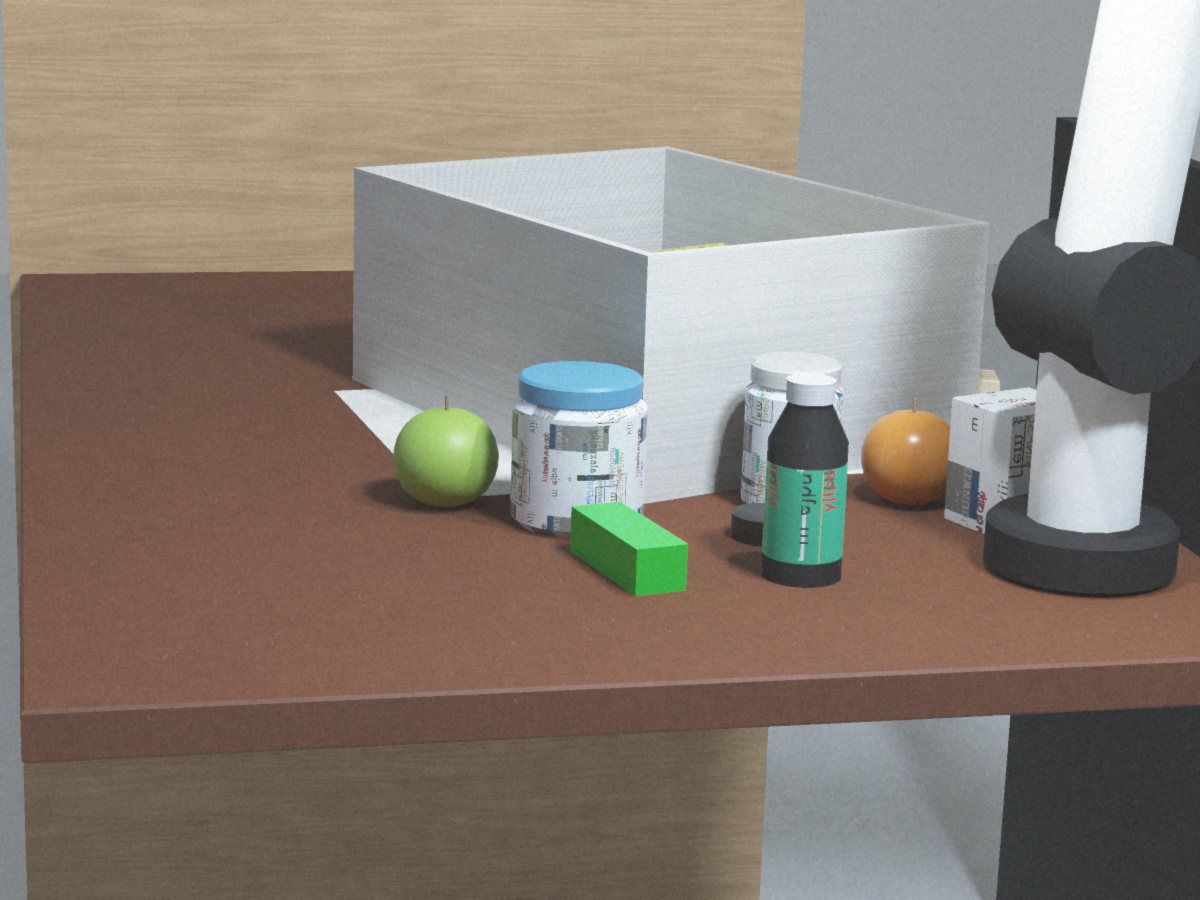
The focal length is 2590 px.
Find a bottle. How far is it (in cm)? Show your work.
Position in the image: (805, 487)
Edges: (800, 587), (811, 374)
Size in pixels = sqrt((811 - 800)^2 + (587 - 374)^2) = 213 px
Real size ≈ 13.0 cm
Depth = focal length * real size / size in pixels = 2590 * 13.0 / 213 = 158.1 cm
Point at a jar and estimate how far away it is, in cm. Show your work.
Position in the image: (576, 442)
Edges: (512, 448), (645, 451)
Size in pixels = sqrt((645 - 512)^2 + (451 - 448)^2) = 133 px
Real size ≈ 8.6 cm
Depth = focal length * real size / size in pixels = 2590 * 8.6 / 133 = 167.5 cm
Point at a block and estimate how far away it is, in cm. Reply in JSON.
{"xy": [629, 548], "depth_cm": 155.3}
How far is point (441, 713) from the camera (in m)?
1.385
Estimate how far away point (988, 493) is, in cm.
168.8
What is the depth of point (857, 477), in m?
1.825
